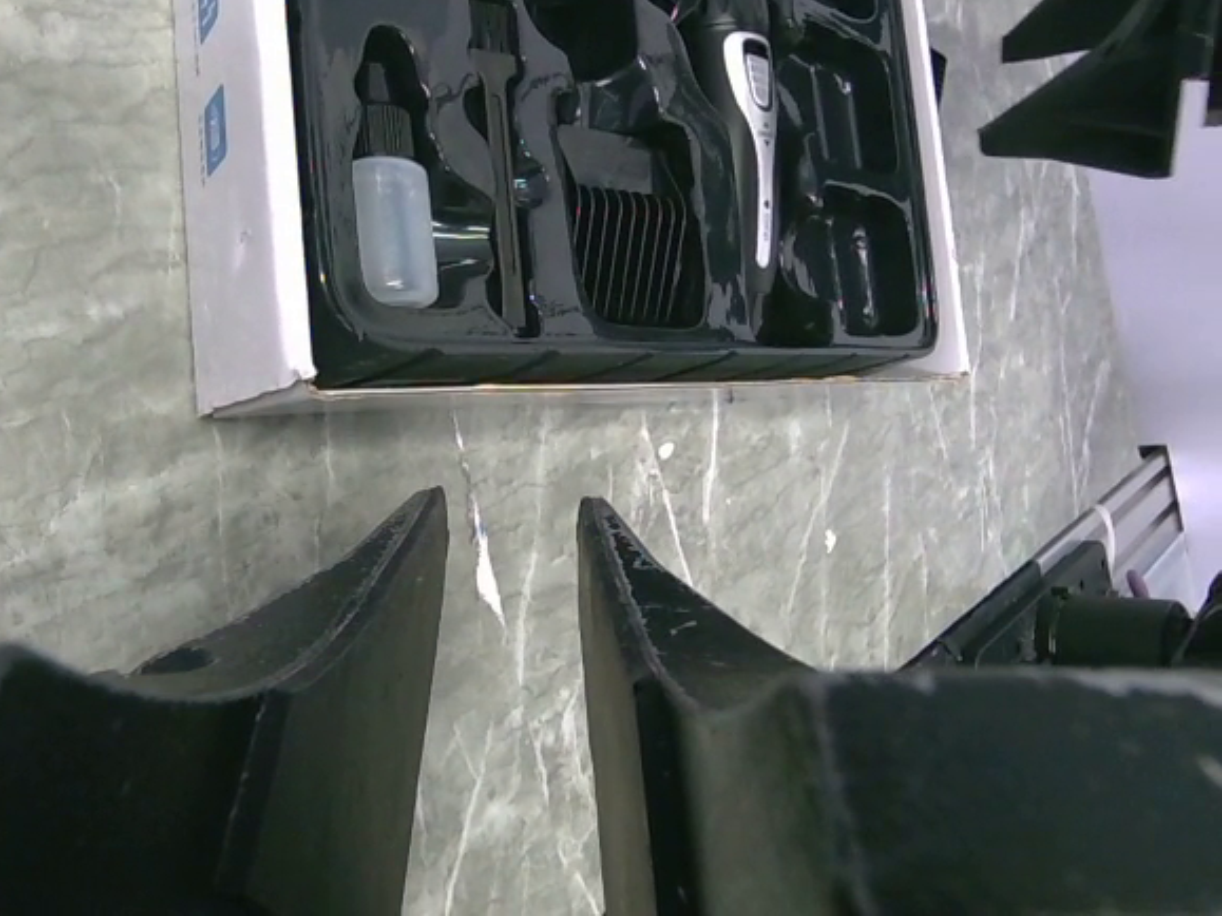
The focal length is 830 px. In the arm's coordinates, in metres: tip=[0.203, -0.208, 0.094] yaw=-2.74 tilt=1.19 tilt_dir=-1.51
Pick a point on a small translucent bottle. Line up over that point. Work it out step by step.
Small translucent bottle: pixel (395, 231)
Going straight down, the gripper lands at: (313, 526)
Offset right in the image ≈ -0.010 m (as if seen from straight overhead; perspective puts the point's pixel right of the landing spot)
Offset up in the image ≈ 0.060 m
Image right, in the arm's axes = (cos(yaw), sin(yaw)) = (cos(-2.74), sin(-2.74)) = (-0.920, -0.391)
Image up, in the arm's axes = (-sin(yaw), cos(yaw)) = (0.391, -0.920)
Move = offset right × image right + offset up × image up = -0.010 × (-0.920, -0.391) + 0.060 × (0.391, -0.920) = (0.033, -0.051) m
New position = tip + move = (0.203, -0.208) + (0.033, -0.051) = (0.236, -0.259) m
Distance to move = √(0.033² + (-0.051)²) = 0.061 m
Lined up already (within 0.02 m)? 0.061 ≥ 0.02, so no
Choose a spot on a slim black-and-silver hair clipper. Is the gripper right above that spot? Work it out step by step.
Slim black-and-silver hair clipper: pixel (748, 62)
Going straight down, the gripper lands at: (313, 526)
Offset right in the image ≈ 0.112 m
Offset up in the image ≈ 0.153 m
Image right, in the arm's axes = (cos(yaw), sin(yaw)) = (cos(-2.74), sin(-2.74)) = (-0.920, -0.391)
Image up, in the arm's axes = (-sin(yaw), cos(yaw)) = (0.391, -0.920)
Move = offset right × image right + offset up × image up = 0.112 × (-0.920, -0.391) + 0.153 × (0.391, -0.920) = (-0.043, -0.185) m
New position = tip + move = (0.203, -0.208) + (-0.043, -0.185) = (0.160, -0.393) m
Distance to move = √((-0.043)² + (-0.185)²) = 0.190 m
Lined up (within 0.02 m)? 0.190 ≥ 0.02, so no
